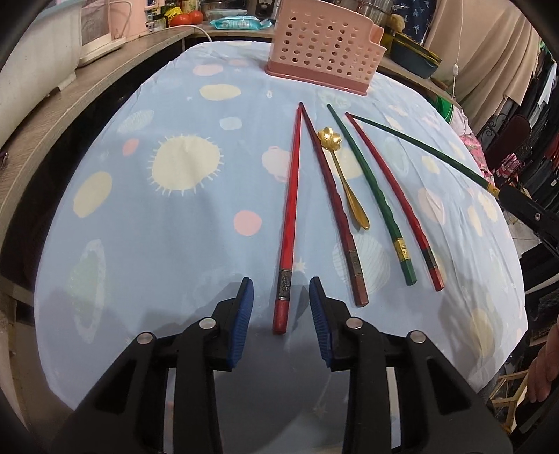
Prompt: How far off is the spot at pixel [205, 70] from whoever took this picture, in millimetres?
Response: That's 257 mm.

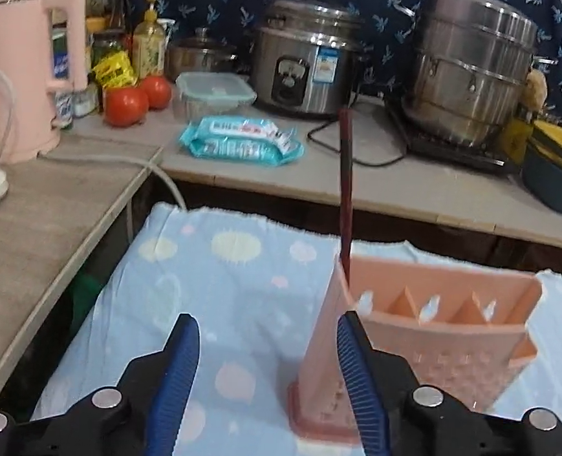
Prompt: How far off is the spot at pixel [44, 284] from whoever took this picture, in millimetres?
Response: That's 316 mm.

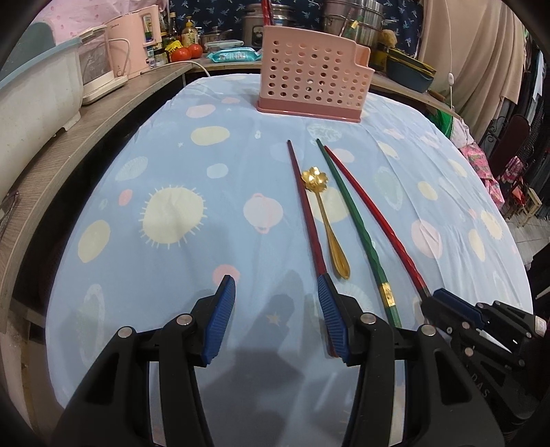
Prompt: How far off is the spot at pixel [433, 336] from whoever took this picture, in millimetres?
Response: That's 57 mm.

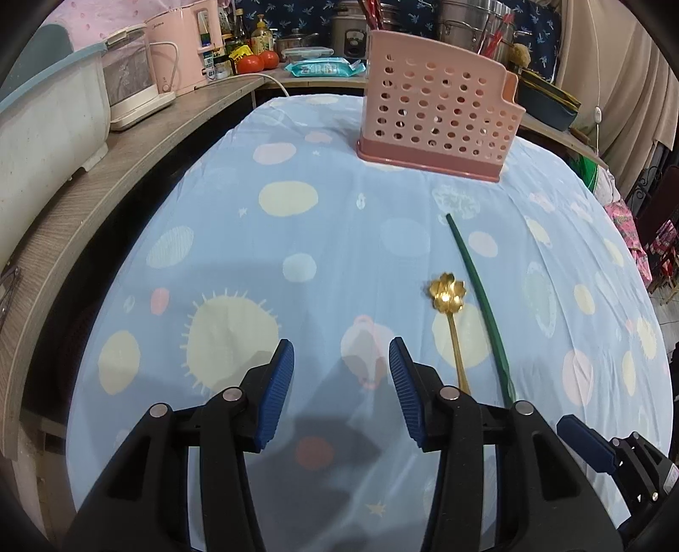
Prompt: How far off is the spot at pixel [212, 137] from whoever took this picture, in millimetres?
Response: That's 338 mm.

